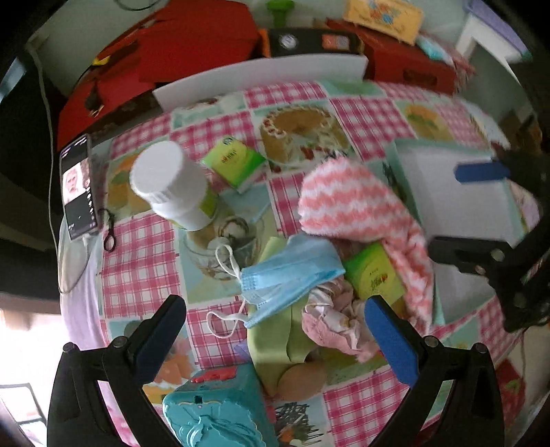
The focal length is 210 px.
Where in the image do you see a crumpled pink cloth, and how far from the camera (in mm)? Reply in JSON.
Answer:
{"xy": [330, 327], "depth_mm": 150}

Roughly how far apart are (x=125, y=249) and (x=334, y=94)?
0.382m

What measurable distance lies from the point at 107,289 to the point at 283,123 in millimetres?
326

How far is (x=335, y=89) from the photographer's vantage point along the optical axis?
276 mm

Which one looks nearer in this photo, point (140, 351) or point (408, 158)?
point (140, 351)

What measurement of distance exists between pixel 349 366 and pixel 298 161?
244mm

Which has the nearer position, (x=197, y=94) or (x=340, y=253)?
(x=340, y=253)

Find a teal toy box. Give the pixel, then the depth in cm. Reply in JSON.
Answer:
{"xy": [213, 409], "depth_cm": 10.5}

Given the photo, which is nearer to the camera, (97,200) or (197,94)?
(97,200)

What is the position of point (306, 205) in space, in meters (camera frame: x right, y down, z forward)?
(0.026, -0.025, 0.165)

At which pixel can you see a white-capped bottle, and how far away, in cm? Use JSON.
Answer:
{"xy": [172, 186], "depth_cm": 13.8}

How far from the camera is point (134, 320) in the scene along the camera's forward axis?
200mm

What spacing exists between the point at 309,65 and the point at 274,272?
36.6 cm

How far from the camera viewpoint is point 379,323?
8.7cm

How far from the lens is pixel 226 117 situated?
0.266 m

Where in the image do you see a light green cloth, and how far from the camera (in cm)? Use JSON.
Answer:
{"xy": [272, 344], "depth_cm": 16.1}

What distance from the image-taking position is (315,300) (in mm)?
164

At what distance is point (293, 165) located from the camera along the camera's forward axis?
0.806ft

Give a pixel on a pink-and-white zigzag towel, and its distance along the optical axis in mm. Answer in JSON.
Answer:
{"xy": [358, 203], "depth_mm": 163}

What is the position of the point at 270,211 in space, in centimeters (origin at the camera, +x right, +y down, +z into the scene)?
(-0.4, -2.8, 23.3)

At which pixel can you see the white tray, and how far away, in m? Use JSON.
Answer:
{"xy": [447, 193], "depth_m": 0.225}

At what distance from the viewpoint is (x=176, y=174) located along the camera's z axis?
0.136 meters

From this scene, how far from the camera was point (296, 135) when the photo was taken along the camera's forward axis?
25.6 cm
